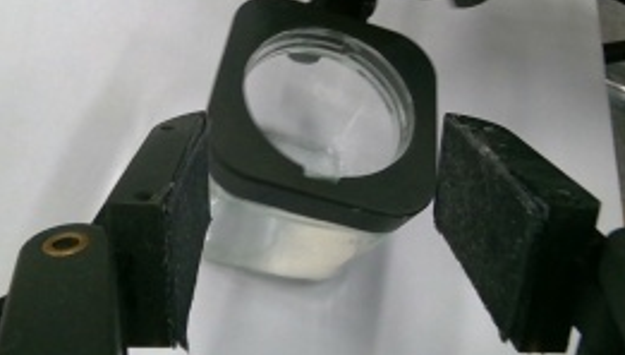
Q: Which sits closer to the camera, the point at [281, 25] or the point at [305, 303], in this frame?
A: the point at [281, 25]
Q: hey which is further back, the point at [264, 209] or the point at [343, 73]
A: the point at [343, 73]
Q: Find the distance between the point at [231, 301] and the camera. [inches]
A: 8.3 inches
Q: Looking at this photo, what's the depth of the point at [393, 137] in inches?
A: 7.0 inches
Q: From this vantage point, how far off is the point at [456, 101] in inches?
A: 11.7 inches
